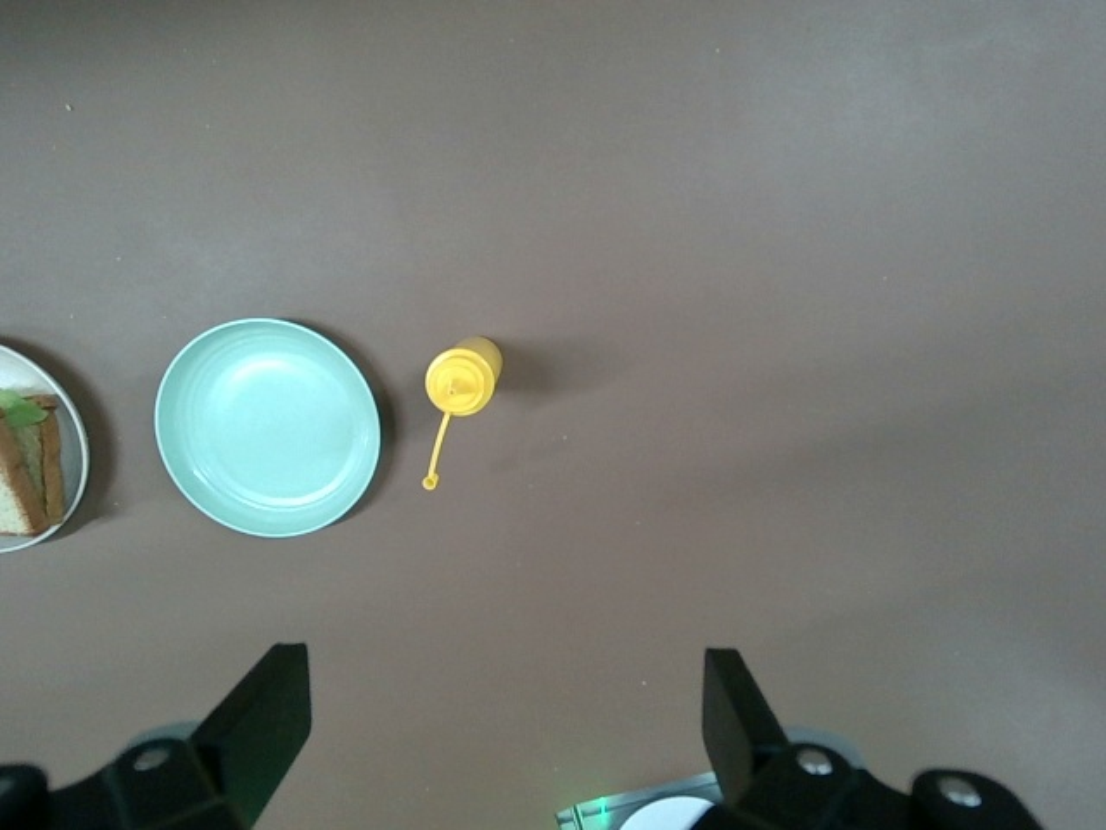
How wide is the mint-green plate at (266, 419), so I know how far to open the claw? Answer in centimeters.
19.9 cm
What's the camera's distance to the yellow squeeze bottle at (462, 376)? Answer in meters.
0.458 m
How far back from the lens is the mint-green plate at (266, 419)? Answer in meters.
0.609 m
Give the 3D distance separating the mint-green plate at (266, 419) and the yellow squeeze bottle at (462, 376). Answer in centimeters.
25.2 cm
